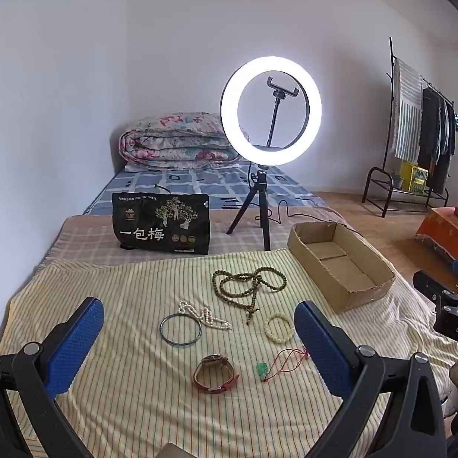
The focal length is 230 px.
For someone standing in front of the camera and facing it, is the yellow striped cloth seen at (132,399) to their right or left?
Right.
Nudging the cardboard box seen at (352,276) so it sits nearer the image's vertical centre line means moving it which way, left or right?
Left.
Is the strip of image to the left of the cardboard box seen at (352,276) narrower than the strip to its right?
No.
